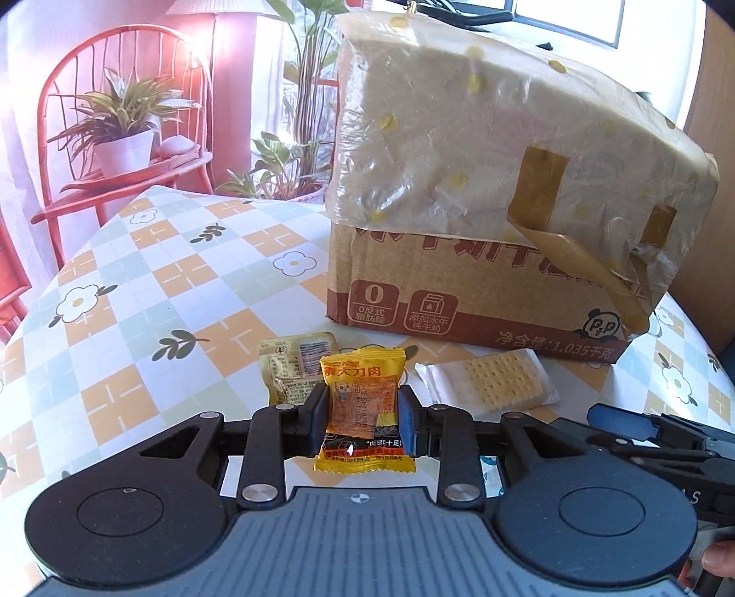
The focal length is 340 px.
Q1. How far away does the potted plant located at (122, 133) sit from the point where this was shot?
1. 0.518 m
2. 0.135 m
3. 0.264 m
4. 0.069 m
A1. 1

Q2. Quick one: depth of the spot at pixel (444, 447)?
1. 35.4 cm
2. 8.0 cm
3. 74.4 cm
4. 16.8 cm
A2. 2

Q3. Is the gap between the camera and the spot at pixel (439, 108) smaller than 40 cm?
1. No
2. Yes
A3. 2

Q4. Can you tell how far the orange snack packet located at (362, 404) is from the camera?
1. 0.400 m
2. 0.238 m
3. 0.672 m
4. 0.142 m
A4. 4

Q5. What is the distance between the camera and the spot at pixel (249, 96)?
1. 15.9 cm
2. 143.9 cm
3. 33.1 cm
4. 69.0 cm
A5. 4

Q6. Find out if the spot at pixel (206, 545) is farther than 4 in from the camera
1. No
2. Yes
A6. 1

